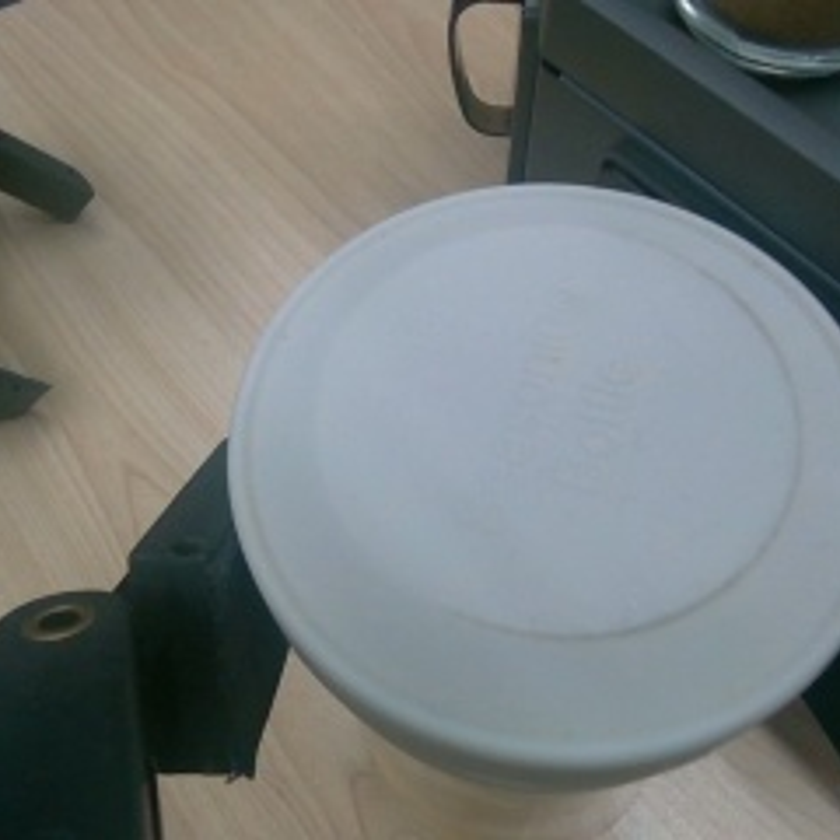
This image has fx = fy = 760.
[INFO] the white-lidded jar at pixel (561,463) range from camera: 7.2 centimeters.
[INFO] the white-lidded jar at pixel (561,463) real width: 6.3 centimeters.
